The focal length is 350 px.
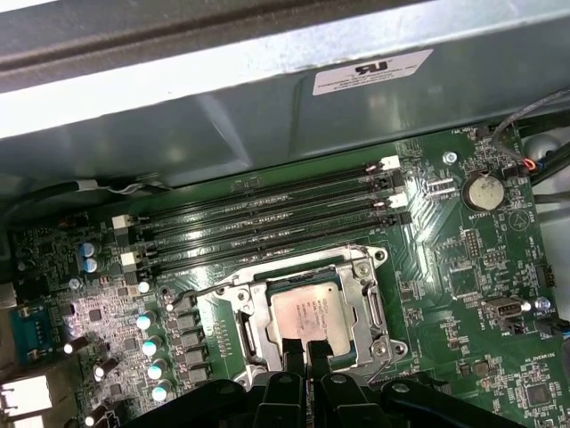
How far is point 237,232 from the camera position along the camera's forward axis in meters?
0.20

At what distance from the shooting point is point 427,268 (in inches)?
8.01

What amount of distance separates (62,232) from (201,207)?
0.08m

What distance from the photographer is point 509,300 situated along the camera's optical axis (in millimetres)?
195

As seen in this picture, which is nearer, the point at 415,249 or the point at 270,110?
the point at 270,110

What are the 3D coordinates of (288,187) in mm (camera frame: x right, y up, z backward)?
(2, 18, -202)

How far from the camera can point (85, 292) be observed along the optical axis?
204 mm

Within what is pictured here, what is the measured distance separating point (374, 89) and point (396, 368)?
0.16 meters

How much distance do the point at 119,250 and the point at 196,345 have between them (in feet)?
0.23

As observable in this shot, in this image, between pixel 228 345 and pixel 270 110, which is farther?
pixel 228 345

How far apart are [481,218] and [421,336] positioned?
0.253ft

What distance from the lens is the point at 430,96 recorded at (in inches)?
5.13

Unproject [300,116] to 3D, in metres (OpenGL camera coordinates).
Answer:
(0.005, 0.035, -0.119)

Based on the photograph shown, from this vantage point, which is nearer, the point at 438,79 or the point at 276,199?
the point at 438,79

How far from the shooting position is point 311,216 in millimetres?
202

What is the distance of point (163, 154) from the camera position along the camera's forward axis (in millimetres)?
146

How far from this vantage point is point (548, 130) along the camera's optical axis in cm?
21.9

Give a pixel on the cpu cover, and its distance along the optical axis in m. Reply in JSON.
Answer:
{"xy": [367, 299], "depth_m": 0.198}
